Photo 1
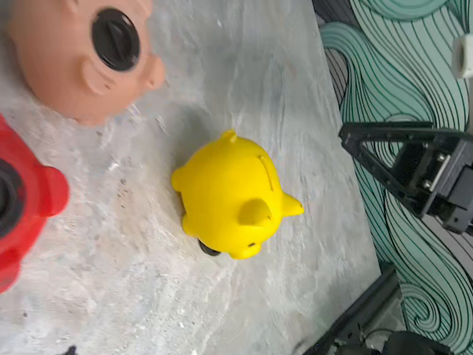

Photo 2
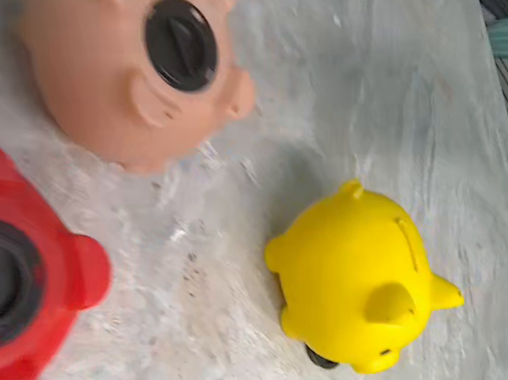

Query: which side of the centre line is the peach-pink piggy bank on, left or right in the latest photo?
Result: left
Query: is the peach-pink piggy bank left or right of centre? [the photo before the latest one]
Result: left
